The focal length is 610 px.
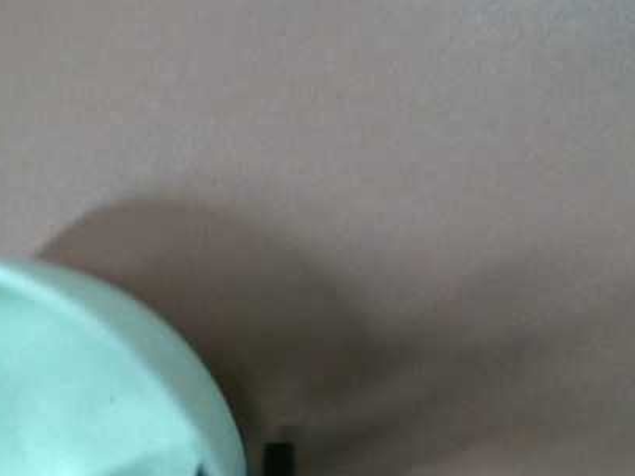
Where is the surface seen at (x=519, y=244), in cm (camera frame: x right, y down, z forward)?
(5.1, 0.2, 15.6)

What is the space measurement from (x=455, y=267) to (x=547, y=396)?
0.04 metres

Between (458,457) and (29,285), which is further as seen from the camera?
(458,457)

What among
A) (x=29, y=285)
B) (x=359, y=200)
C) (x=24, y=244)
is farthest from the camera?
(x=24, y=244)

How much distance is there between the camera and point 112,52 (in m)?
0.17

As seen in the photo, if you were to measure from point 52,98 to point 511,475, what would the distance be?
16.8 cm

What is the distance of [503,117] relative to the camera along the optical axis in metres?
0.15

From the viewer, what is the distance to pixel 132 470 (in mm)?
173

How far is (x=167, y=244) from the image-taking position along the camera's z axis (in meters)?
0.17

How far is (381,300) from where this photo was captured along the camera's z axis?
16.5 cm

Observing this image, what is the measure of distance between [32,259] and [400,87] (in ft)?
0.37

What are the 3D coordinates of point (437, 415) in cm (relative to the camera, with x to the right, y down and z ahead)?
(3.3, 4.9, 16.7)

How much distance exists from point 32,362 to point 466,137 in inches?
5.23

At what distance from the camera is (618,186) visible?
0.15 metres

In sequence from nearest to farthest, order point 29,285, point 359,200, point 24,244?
point 29,285 → point 359,200 → point 24,244

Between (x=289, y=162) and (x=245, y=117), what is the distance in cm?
1.7

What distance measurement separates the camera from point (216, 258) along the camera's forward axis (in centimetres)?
17.3

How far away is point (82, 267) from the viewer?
18.1 cm

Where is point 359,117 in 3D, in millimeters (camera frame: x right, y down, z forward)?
(11, -31, 159)

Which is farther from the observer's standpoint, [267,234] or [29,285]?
[267,234]

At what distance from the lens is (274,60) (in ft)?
0.53

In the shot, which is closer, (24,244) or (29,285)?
(29,285)

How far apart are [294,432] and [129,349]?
2.47 inches
